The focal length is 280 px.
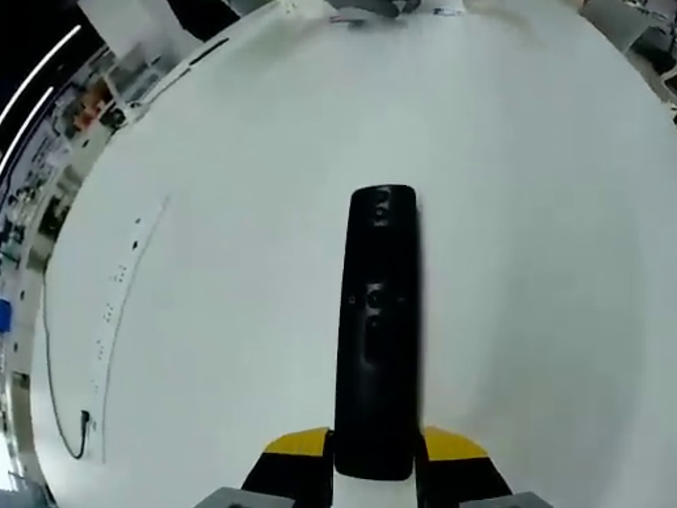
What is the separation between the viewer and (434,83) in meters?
0.208

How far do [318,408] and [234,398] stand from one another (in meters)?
0.055

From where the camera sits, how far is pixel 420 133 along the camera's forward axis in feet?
0.602

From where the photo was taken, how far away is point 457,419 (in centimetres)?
10.6

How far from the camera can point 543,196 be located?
0.139 meters

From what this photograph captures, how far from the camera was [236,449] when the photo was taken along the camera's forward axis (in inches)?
5.06

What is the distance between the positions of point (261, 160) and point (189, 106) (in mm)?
260

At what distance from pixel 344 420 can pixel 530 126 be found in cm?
23.7

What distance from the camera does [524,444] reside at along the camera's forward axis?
89 millimetres

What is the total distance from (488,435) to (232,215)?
0.706ft

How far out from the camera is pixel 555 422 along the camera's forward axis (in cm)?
8.8

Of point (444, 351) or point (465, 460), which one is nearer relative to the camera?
point (465, 460)

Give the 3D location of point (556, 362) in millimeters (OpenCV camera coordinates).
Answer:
(110, 53, 100)

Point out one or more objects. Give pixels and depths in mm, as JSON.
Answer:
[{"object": "black remote", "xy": [377, 330], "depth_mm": 115}, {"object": "white bench", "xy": [575, 256], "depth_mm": 118}]

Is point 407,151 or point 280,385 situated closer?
point 280,385

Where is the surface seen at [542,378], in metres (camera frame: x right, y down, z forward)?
(0.101, 0.060, 0.100)

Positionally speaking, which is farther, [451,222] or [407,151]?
[407,151]

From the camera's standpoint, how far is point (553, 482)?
0.072m
